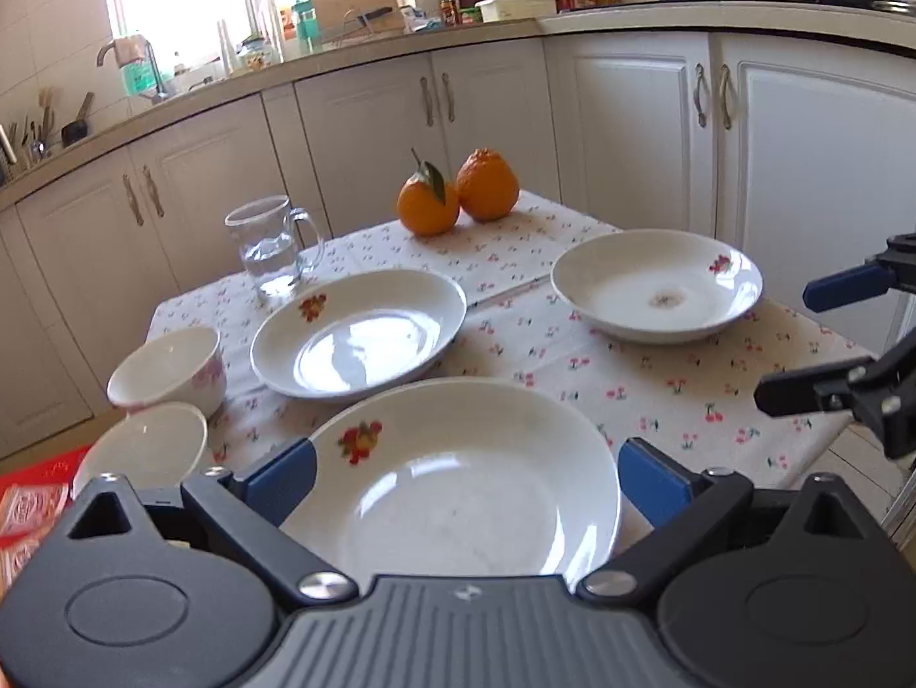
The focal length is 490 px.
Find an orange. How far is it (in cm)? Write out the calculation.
Pixel: (485, 184)
Edges: (463, 164), (510, 210)
Span in pixels = sqrt((510 - 463)^2 + (210 - 164)^2) = 66 px
Physical span ≈ 8.4 cm
Distance from the camera = focal length * physical span / span in pixels = 490 * 8.4 / 66 = 62.4 cm
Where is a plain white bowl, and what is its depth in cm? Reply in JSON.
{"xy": [159, 443], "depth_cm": 28.1}
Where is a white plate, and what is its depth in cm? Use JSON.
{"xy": [656, 287], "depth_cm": 41.0}
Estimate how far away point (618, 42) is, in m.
1.03
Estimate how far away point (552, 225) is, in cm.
58.1
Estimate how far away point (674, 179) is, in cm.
108.4
